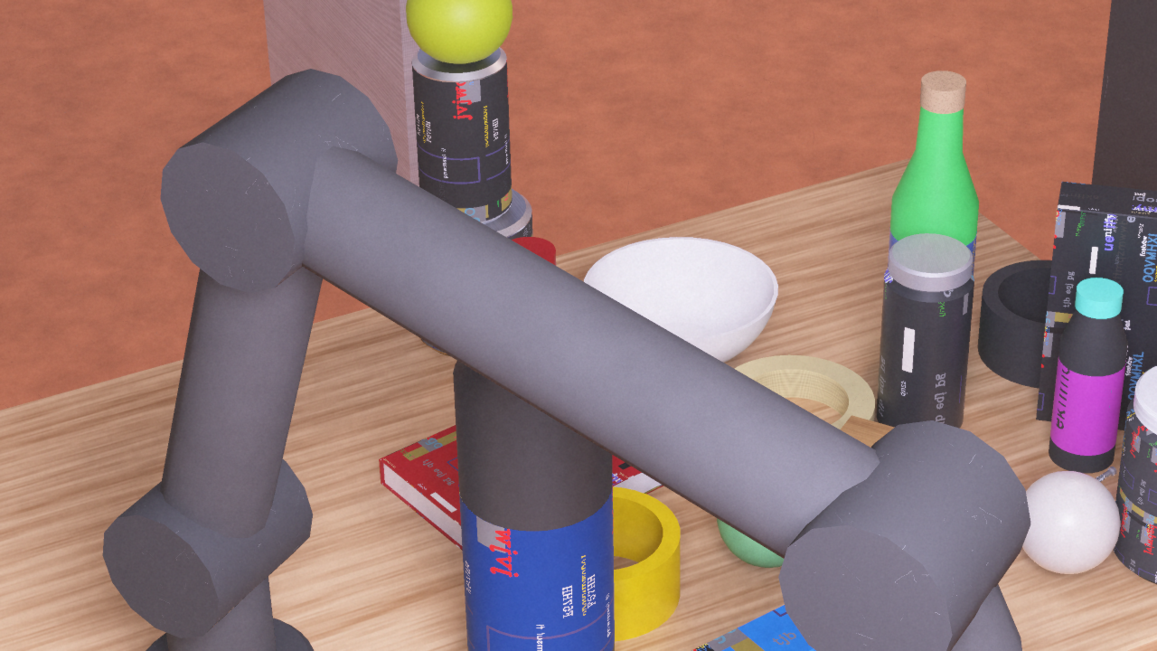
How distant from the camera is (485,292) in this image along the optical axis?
1166mm

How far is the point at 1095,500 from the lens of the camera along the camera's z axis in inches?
61.22

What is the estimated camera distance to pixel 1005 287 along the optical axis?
1.805m

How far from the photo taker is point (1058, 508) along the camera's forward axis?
1552 mm

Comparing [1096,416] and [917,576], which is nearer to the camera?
[917,576]

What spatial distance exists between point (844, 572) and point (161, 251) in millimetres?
2594

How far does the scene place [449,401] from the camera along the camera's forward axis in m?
1.764

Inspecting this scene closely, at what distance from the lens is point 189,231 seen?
4.057ft

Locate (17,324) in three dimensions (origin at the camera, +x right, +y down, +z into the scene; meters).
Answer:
(-0.769, -0.002, 3.401)

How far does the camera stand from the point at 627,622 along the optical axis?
153.5cm

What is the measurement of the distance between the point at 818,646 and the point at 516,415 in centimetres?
29.3

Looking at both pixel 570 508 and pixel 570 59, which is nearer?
pixel 570 508

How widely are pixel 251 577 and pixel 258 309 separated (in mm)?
200

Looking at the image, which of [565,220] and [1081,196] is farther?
[565,220]

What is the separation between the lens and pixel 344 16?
3.445 m

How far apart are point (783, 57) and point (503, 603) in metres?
2.715

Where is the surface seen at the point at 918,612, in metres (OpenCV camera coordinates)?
(0.146, 0.123, 1.061)

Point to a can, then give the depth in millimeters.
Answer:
(464,133), 1717 millimeters
